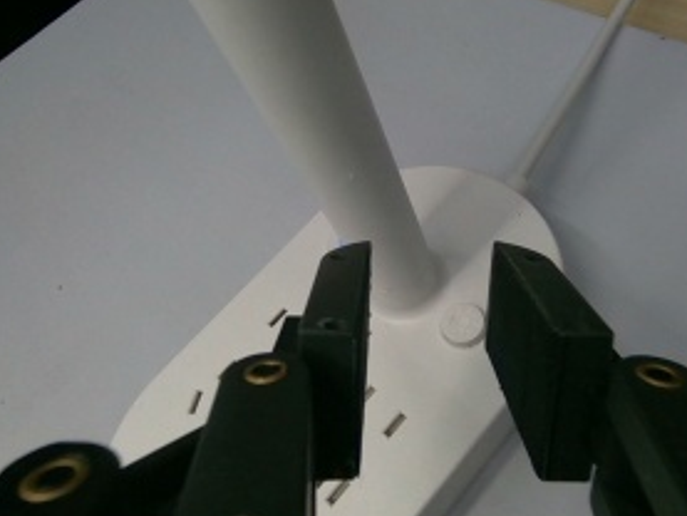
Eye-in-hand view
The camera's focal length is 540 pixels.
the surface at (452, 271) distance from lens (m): 0.17
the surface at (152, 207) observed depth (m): 0.29
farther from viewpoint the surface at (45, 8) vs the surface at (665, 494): surface at (45, 8)
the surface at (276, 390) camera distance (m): 0.07
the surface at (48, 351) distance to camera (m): 0.26
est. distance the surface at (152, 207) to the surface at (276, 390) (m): 0.24
